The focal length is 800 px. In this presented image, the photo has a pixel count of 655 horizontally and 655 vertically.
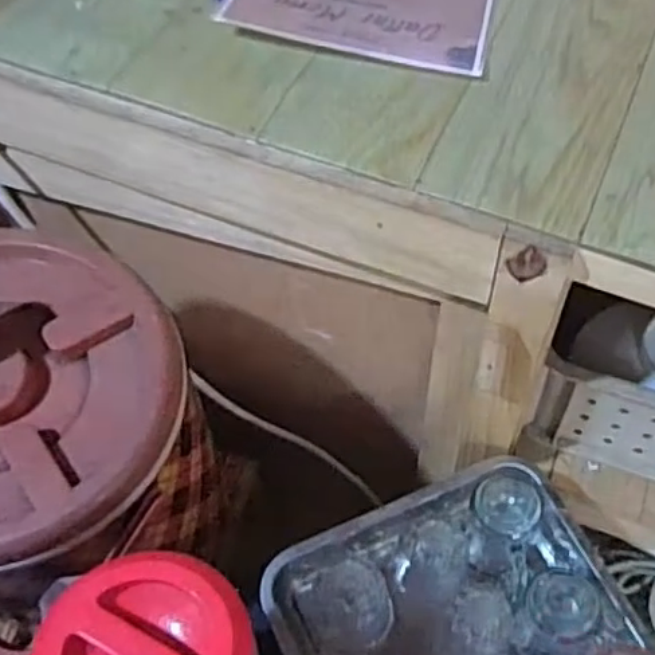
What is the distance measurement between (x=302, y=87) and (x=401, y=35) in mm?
98

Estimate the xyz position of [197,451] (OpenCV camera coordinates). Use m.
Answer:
(-0.108, 0.107, 0.684)

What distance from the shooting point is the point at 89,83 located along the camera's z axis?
67.0 centimetres

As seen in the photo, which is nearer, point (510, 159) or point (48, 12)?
point (510, 159)

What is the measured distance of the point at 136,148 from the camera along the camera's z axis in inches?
26.57

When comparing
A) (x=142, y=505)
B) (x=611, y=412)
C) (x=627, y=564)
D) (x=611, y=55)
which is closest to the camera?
(x=142, y=505)

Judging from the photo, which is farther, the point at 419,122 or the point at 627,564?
the point at 627,564

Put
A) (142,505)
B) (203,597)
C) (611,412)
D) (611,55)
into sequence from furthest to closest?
1. (611,412)
2. (611,55)
3. (142,505)
4. (203,597)

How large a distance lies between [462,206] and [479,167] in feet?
0.125

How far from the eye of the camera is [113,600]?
19.12 inches

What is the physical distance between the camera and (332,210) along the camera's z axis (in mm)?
636

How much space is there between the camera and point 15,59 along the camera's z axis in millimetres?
693

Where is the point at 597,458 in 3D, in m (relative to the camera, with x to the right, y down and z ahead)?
(0.281, 0.136, 0.797)

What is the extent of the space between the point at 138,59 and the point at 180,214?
12.0cm

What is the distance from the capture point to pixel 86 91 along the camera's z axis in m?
0.661

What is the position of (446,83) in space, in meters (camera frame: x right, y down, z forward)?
(0.096, -0.187, 0.654)

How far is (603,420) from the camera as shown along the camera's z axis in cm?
76.3

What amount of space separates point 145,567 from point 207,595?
45 millimetres

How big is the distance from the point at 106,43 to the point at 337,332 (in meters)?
0.303

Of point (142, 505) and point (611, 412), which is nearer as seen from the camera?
point (142, 505)

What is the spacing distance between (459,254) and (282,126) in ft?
0.540

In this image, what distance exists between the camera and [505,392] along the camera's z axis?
0.676 m

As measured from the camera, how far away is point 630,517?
77.0cm
